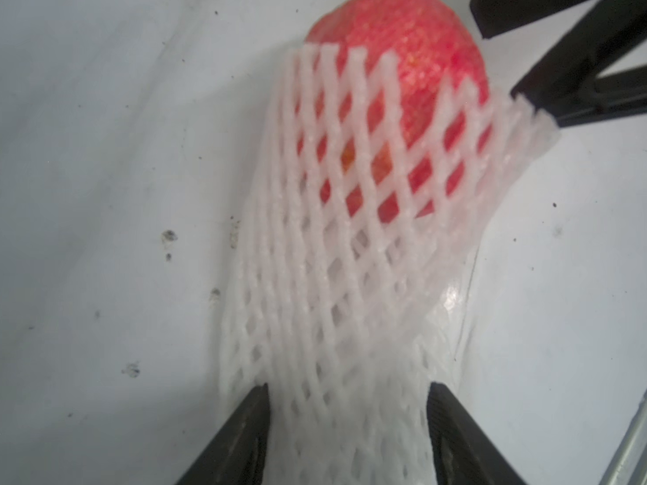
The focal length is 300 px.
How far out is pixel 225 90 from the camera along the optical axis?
0.11m

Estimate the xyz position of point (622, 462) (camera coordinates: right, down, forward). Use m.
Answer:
(0.144, 0.100, 0.132)

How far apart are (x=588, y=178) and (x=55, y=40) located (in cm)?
24.3

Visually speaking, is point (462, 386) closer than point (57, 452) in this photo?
No

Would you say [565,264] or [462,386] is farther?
[565,264]

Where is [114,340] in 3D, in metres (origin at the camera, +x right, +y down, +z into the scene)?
(-0.063, 0.028, 0.097)

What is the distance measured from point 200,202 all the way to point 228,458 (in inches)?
2.85

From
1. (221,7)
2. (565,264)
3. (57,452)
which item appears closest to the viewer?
(57,452)

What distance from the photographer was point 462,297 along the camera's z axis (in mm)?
124

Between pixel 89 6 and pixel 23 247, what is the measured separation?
78mm

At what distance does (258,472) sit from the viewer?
0.288 ft

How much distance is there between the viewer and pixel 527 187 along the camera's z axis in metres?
0.14

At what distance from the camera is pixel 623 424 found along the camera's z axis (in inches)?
5.34

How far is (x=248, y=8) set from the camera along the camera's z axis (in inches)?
4.69

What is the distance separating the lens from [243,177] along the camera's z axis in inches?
4.35

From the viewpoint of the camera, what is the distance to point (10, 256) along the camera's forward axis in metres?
0.09

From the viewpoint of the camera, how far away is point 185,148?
0.353ft

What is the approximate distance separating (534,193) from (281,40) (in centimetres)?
13.7

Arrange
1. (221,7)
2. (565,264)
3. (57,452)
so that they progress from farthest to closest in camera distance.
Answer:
(565,264), (221,7), (57,452)

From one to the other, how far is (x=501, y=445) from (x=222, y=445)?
11.4 centimetres

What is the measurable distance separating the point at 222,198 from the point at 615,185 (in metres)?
0.21

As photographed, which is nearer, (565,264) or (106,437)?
(106,437)

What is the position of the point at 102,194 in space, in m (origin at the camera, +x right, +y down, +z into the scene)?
(-0.070, -0.015, 0.100)
